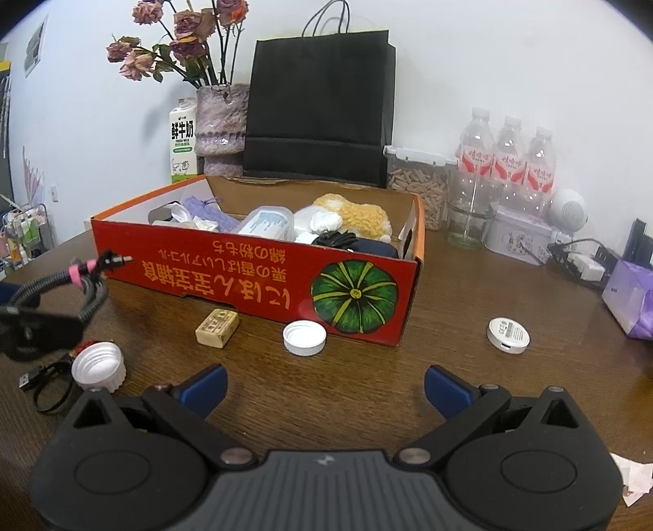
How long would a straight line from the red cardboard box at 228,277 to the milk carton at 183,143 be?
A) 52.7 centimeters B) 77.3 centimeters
A
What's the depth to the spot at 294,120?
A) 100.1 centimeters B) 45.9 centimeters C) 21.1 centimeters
B
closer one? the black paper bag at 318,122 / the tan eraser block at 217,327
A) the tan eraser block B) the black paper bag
A
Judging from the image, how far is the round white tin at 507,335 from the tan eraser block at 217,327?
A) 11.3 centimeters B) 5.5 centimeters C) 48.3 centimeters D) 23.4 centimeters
D
